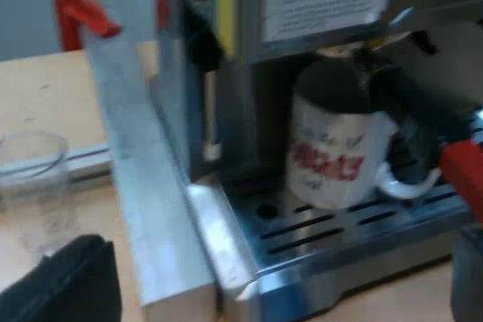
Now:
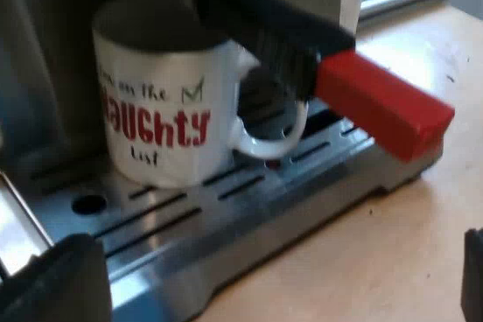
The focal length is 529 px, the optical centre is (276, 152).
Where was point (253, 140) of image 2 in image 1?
[392, 182]
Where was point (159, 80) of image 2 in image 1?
[332, 130]
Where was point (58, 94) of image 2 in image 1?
[258, 128]
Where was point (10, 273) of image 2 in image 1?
[212, 245]
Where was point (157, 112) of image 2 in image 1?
[326, 153]
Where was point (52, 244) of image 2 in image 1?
[240, 231]
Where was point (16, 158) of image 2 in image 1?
[227, 169]
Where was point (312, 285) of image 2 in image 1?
[423, 309]
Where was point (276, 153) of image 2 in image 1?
[410, 195]
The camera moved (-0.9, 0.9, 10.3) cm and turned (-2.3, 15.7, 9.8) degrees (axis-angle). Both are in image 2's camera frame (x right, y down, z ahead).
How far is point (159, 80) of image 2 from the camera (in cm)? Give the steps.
Match in image 1: (332, 130)
Lens distortion: small
Without the rotation = (332, 130) rotated by (2.3, -15.7, -9.8) degrees = (180, 112)
Disparity in y = 112 - 80 = 32 px
Pixels from centre = 112 - 152 = -40 px
Depth = (focal length * move down - pixels from centre * move ahead) / disparity = (529 * 0.9 - (-40) * 10.3) / 32 = (476.1 - (-412)) / 32 = 888.1 / 32 = 27.8 cm
